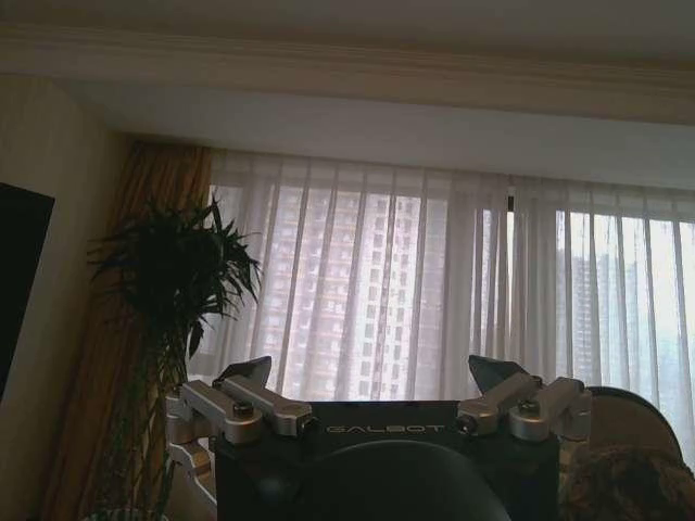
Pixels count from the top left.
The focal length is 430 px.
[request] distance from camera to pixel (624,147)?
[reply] 2141 mm
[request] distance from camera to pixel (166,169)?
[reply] 2704 mm
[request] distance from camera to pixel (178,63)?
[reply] 2001 mm
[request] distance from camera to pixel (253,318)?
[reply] 2642 mm
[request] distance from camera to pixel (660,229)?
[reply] 2756 mm
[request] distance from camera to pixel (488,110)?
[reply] 1939 mm
